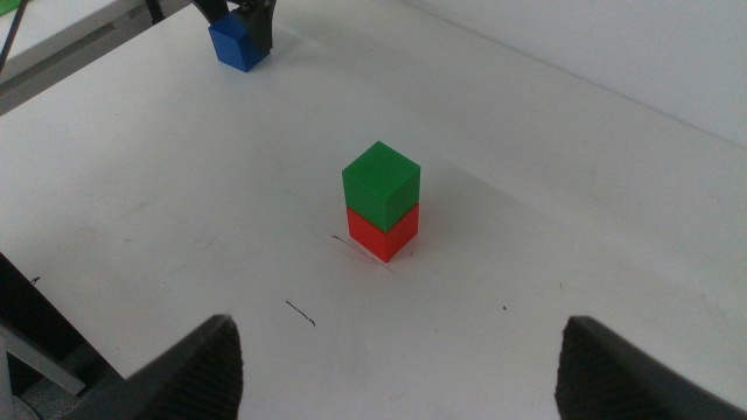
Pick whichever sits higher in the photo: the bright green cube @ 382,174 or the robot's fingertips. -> The bright green cube @ 382,174 is higher in the photo.
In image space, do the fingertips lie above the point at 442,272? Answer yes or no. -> No.
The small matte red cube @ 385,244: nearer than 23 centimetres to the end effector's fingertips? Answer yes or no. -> No
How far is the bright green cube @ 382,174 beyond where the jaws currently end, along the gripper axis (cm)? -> 33.4 centimetres from the fingertips.
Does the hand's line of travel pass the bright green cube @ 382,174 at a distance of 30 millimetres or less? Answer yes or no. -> No
